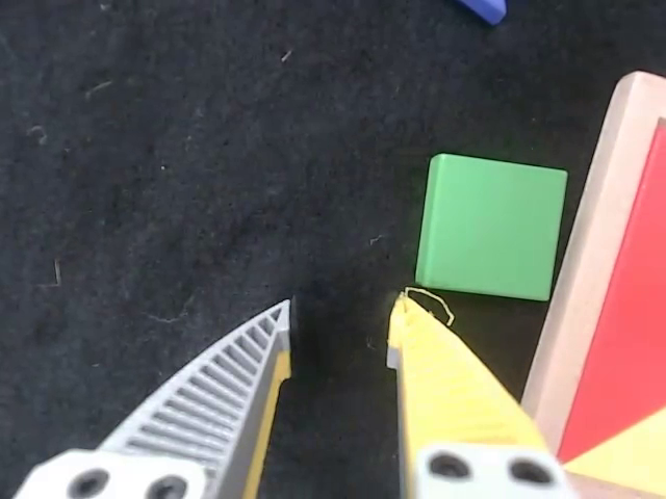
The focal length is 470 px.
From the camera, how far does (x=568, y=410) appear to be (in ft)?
0.413

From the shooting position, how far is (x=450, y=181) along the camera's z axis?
0.121 meters

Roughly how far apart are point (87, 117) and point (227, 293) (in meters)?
0.058

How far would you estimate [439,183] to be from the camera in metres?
0.121

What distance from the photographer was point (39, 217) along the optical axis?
0.124 meters

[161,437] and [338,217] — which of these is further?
[338,217]

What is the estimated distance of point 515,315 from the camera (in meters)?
0.132

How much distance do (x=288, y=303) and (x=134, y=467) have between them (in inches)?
2.32

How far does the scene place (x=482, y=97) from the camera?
12.9cm

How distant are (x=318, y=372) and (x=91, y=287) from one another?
0.065m

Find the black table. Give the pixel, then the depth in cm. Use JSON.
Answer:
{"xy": [156, 157], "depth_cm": 12.5}

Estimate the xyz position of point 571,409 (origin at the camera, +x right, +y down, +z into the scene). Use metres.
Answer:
(0.066, 0.044, 0.126)

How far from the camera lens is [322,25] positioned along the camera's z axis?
126 millimetres

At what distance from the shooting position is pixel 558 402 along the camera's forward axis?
0.126 metres

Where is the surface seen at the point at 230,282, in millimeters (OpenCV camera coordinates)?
(-25, 11, 128)

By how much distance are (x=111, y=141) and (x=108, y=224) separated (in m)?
0.022

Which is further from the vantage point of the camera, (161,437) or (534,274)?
(534,274)
